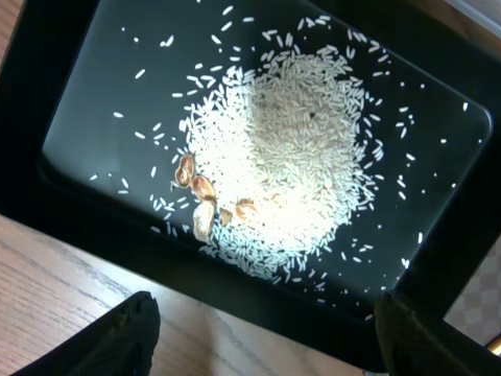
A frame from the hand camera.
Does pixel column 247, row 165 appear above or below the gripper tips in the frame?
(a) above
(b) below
(a) above
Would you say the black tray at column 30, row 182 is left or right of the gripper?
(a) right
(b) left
(b) left
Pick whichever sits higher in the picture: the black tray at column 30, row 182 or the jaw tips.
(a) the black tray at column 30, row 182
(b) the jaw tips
(a) the black tray at column 30, row 182
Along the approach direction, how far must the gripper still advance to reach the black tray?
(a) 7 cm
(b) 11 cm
(b) 11 cm
